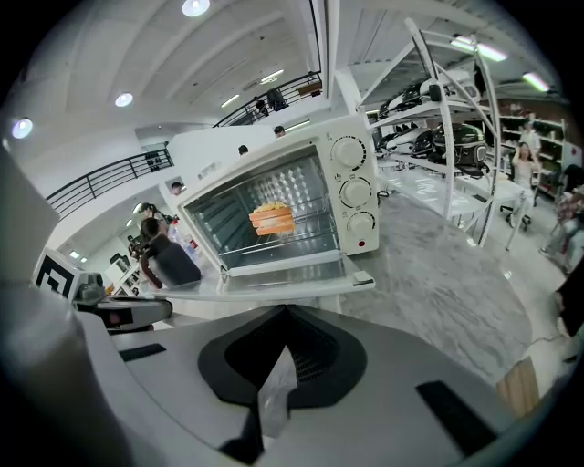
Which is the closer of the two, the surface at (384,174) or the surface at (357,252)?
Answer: The surface at (357,252).
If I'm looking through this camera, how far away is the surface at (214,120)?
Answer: I'd estimate 13.1 ft.
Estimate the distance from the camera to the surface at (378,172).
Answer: It's 7.6 ft away.
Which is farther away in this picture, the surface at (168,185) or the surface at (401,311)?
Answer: The surface at (168,185), by depth.
